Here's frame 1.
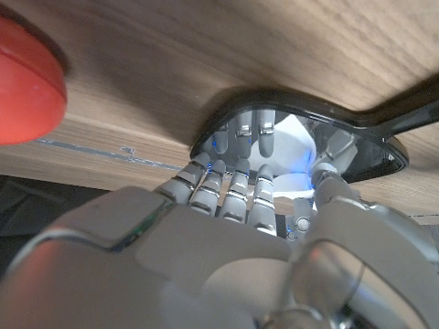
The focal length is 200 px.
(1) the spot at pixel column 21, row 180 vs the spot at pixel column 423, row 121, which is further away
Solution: The spot at pixel column 21, row 180, it's more distant.
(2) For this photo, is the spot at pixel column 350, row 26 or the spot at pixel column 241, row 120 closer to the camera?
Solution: I'd say the spot at pixel column 350, row 26.
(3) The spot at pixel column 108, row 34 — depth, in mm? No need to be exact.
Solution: Close to 100 mm.
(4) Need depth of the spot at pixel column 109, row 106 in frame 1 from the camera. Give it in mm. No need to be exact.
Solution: I'd say 156 mm.
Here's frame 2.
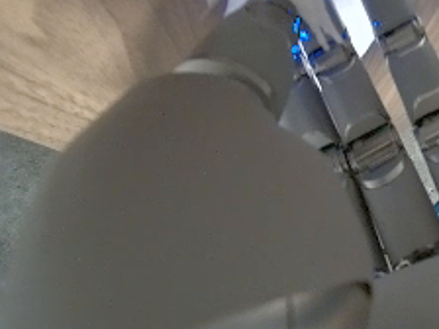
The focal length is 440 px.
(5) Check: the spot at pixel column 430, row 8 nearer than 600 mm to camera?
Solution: Yes
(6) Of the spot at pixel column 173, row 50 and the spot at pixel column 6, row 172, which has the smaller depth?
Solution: Looks like the spot at pixel column 173, row 50.
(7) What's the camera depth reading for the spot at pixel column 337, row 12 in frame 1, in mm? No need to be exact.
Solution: 71 mm.
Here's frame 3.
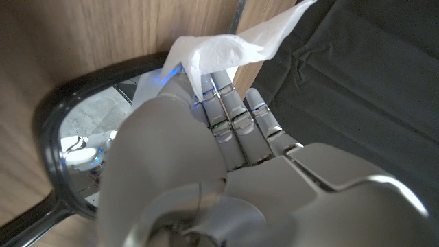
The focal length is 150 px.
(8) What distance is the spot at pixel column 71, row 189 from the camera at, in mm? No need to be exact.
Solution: 105 mm, roughly.
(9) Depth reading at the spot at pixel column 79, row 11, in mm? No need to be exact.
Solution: 63 mm, roughly.
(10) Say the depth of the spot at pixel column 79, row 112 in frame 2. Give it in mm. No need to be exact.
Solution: Estimated at 180 mm.
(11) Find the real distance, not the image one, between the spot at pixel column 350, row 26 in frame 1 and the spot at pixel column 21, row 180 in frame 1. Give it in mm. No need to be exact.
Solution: Around 574 mm.
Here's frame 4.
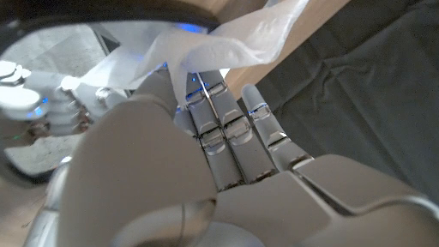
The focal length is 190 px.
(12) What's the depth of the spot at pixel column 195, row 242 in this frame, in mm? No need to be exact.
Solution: The depth is 49 mm.
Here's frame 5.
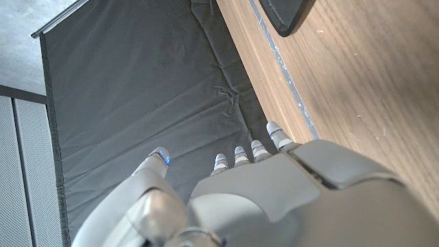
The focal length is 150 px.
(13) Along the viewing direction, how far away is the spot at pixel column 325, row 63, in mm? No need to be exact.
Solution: About 161 mm.
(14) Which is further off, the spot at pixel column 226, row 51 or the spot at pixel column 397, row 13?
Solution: The spot at pixel column 226, row 51 is further.
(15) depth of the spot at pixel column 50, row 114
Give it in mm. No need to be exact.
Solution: 680 mm or so.
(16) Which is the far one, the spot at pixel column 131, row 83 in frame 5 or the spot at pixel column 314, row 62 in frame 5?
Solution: The spot at pixel column 131, row 83 in frame 5 is further.
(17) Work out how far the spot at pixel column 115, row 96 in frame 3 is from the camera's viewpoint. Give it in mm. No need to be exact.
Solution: Somewhere near 93 mm.
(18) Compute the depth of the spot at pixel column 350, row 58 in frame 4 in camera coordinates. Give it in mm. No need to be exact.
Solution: Close to 385 mm.
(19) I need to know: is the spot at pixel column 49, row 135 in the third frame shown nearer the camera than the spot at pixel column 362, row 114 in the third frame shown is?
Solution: Yes
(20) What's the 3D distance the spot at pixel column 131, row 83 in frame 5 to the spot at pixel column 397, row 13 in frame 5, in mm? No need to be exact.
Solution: Close to 713 mm.
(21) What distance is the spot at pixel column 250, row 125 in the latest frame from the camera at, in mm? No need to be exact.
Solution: Looks like 513 mm.
